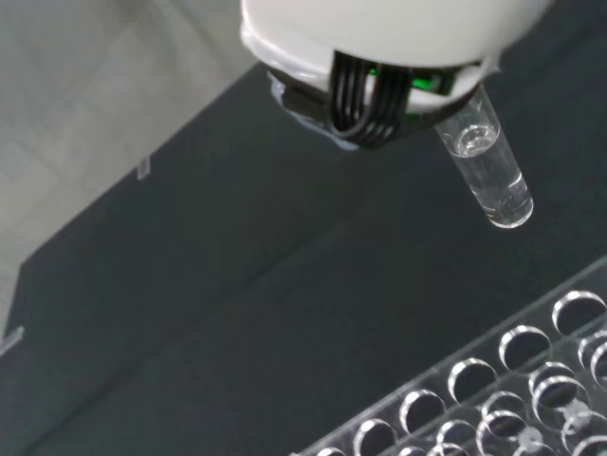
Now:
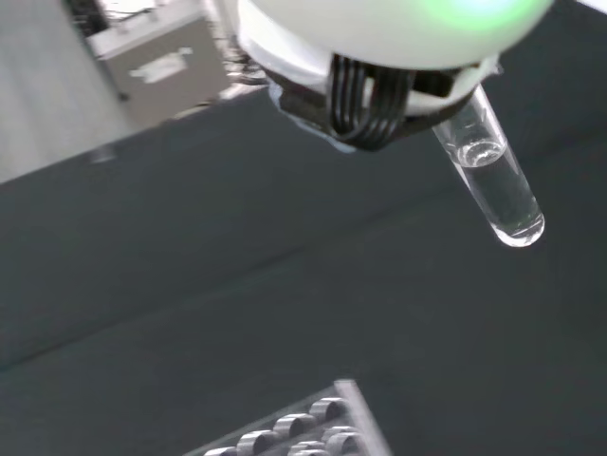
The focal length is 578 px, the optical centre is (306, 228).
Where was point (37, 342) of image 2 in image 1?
[304, 229]
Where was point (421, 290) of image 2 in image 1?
out of view
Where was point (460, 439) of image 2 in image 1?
out of view
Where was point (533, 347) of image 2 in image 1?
out of view
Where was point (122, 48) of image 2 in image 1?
out of view
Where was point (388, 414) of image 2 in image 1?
out of view
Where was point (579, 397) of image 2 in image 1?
out of view
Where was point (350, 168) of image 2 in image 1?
out of view
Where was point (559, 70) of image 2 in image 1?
out of view
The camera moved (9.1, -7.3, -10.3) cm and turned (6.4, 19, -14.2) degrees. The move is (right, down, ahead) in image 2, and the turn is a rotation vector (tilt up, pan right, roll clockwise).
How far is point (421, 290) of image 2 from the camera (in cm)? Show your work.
Match in image 1: out of view, so can't triangulate
Estimated depth ≈ 49.1 cm
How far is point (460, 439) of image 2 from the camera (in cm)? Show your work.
Match in image 1: out of view, so can't triangulate
Estimated depth ≈ 39.3 cm
